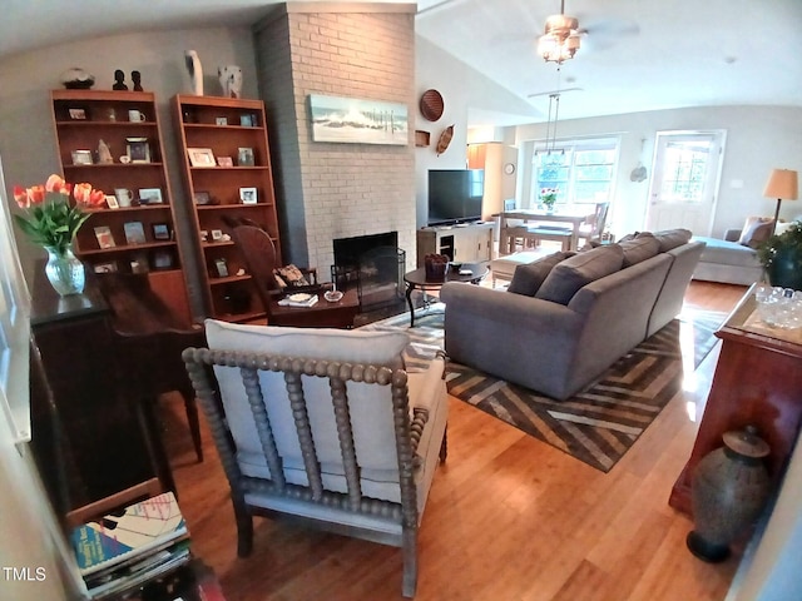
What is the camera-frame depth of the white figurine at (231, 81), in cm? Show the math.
Edge pixels: (230, 64), (230, 97)
Actual span parallel to the image plane ≈ 29.5 cm
Span in the image = 97 − 64 = 33 px
Focal length ≈ 410 px
Distance = focal length × actual span ÷ span in the image = 410 × 29.5 ÷ 33 = 366.5 cm
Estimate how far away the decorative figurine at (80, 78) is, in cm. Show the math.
Edge pixels: (61, 78), (95, 79)
Actual span parallel to the image plane ≈ 25.0 cm
Span in the image = √((95 − 61)² + (79 − 78)²) = 34 px
Distance = focal length × actual span ÷ span in the image = 410 × 25.0 ÷ 34 = 301.5 cm
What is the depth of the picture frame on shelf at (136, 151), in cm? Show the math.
Edge pixels: (138, 137), (138, 163)
Actual span parallel to the image plane ≈ 21.8 cm
Span in the image = 163 − 137 = 26 px
Distance = focal length × actual span ÷ span in the image = 410 × 21.8 ÷ 26 = 343.8 cm
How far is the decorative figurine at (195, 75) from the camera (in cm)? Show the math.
Edge pixels: (190, 50), (200, 96)
Actual span parallel to the image plane ≈ 40.0 cm
Span in the image = √((200 − 190)² + (96 − 50)²) = 47 px
Distance = focal length × actual span ÷ span in the image = 410 × 40.0 ÷ 47 = 348.9 cm
